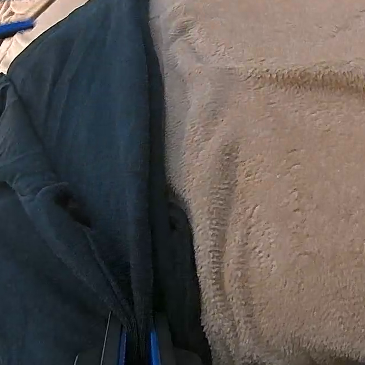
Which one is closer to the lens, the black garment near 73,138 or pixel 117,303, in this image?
pixel 117,303
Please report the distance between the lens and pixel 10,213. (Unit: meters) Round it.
Around 0.17 m.
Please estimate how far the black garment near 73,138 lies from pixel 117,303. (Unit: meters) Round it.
I get 0.10 m.
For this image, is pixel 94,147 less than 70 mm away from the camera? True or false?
False
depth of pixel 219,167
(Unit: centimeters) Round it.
Depth: 13 cm.
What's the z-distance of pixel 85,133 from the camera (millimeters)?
About 174 mm from the camera.
